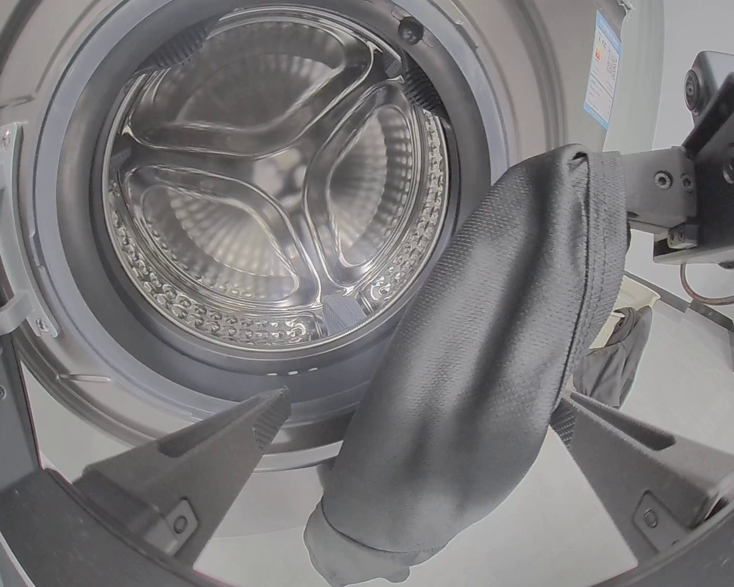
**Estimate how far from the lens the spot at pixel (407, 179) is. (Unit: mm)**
~462 mm

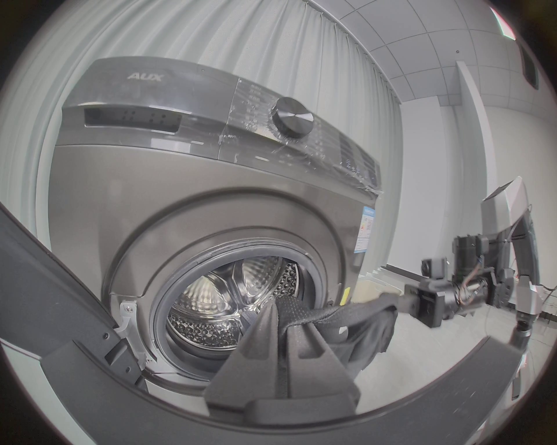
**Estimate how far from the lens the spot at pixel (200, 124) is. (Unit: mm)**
~128 mm

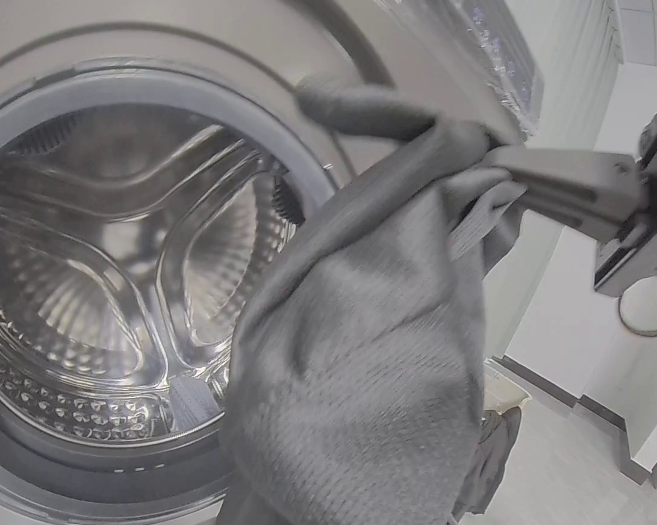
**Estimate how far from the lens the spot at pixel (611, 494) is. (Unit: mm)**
~743 mm

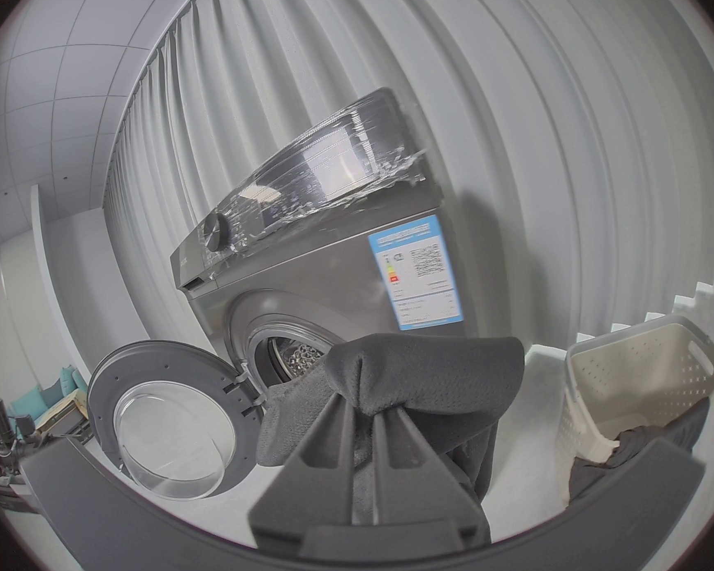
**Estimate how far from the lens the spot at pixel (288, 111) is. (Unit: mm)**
~677 mm

